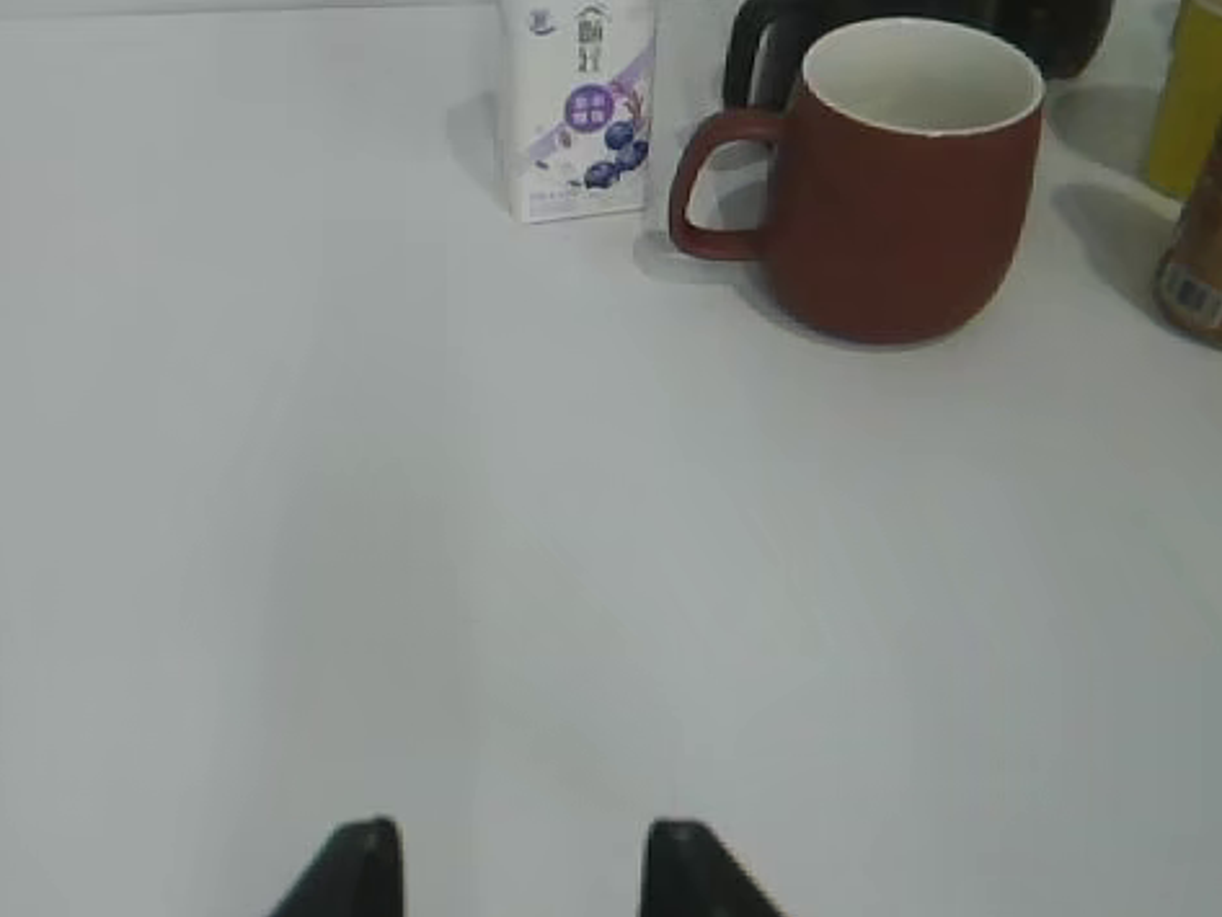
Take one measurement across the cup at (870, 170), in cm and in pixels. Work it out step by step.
Physical size ≈ 10.8 cm
Endpoints: (710, 117), (1022, 221)
Size in pixels = √((1022 − 710)² + (221 − 117)²) = 329 px
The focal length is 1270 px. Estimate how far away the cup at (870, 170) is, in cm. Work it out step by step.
Depth = focal length × physical size ÷ size in pixels = 1270 × 10.8 ÷ 329 = 41.7 cm
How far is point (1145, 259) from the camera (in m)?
0.486
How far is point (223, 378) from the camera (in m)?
0.450
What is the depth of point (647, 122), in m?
0.490
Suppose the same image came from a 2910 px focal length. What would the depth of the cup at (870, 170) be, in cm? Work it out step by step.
Depth = focal length × physical size ÷ size in pixels = 2910 × 10.8 ÷ 329 = 95.5 cm
